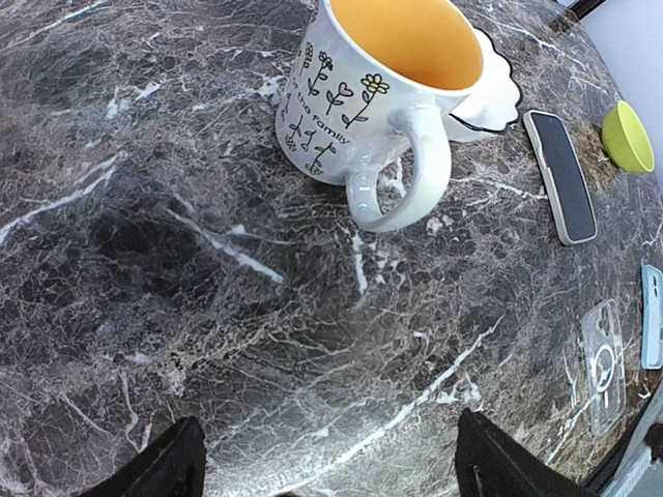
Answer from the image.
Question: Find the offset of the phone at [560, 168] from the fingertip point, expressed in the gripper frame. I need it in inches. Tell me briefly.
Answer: 9.9in to the right, 1.5in up and 10.4in forward, relative to the hand.

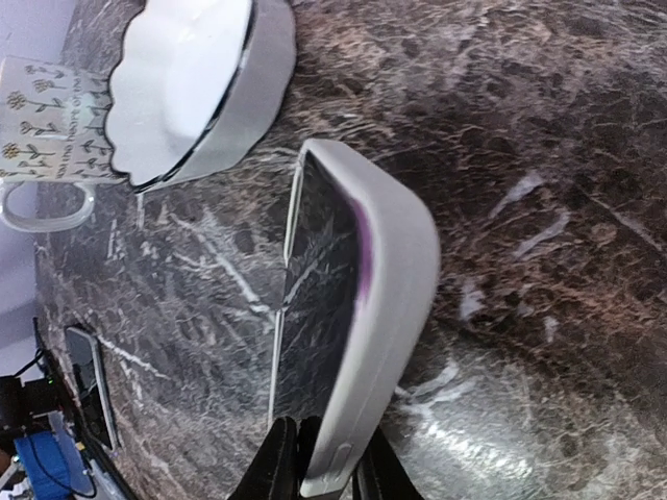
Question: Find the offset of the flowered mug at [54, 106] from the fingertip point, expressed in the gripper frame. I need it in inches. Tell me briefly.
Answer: 6.8in to the left, 3.8in up and 5.1in forward, relative to the hand.

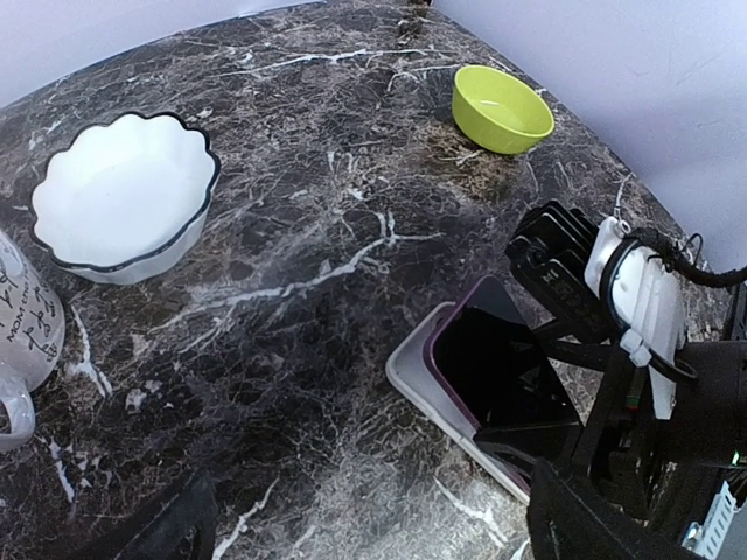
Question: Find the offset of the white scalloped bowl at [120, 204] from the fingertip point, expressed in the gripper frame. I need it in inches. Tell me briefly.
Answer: 7.2in to the left, 1.4in up and 7.6in forward, relative to the hand.

